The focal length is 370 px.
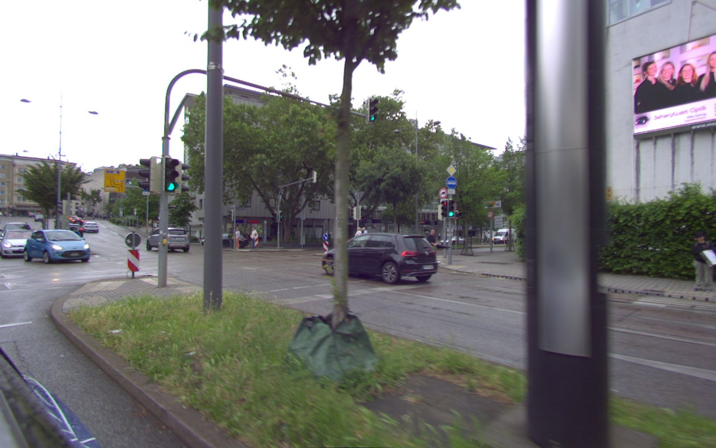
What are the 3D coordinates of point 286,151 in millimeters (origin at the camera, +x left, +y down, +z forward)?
(5907, -6240, 33580)

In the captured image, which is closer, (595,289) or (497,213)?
(595,289)

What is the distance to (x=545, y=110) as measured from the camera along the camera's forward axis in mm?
2093

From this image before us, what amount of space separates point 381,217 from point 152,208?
36.2 m

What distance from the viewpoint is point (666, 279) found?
11998 millimetres

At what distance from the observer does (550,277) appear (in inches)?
508

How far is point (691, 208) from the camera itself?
38.7 feet

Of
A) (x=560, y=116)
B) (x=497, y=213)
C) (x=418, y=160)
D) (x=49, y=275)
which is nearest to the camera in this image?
(x=560, y=116)

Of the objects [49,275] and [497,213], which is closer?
[49,275]

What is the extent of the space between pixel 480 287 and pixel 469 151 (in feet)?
50.5

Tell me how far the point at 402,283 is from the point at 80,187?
32.5 meters

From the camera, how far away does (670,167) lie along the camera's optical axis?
82.8ft

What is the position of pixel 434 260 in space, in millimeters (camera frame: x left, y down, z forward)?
(-2217, 987, 10084)

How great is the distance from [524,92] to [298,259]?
1866 centimetres

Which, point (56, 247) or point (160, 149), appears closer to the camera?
point (160, 149)

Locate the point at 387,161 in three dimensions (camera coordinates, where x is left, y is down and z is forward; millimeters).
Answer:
(-2736, -4601, 29016)

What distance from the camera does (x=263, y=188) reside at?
47.5 meters

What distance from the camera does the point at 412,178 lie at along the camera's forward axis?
28.4 meters

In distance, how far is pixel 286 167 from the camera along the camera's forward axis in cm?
3372

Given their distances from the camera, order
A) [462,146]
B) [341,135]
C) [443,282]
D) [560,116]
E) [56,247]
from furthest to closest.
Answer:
[462,146] → [56,247] → [443,282] → [341,135] → [560,116]

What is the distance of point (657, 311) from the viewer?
12545 millimetres

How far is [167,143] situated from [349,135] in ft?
23.5

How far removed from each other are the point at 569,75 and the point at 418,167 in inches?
1012
